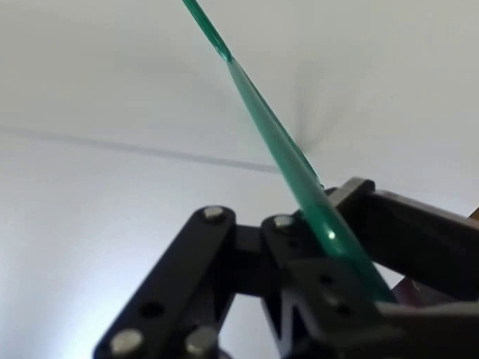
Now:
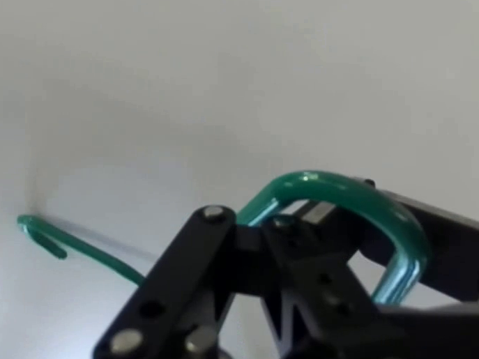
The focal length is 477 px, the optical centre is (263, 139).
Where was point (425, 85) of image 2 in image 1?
out of view
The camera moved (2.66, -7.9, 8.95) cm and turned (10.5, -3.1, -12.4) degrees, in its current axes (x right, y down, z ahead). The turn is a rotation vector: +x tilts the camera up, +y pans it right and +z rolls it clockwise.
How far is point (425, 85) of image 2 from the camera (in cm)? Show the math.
Match in image 1: out of view, so can't triangulate
Estimated depth ≈ 23.8 cm
